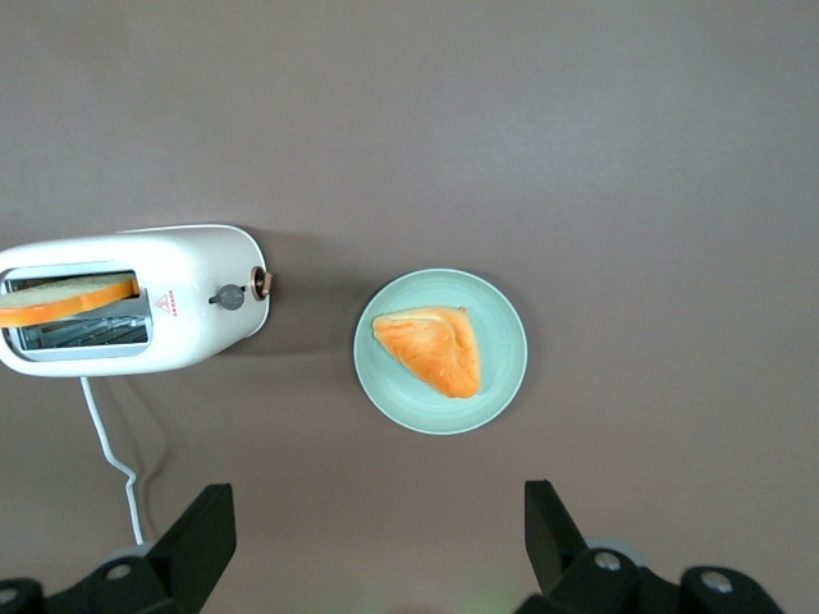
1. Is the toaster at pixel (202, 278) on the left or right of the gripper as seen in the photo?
left
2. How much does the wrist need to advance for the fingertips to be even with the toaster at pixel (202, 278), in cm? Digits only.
29.5
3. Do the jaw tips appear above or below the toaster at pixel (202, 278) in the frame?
below
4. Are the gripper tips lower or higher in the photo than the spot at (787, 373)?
lower
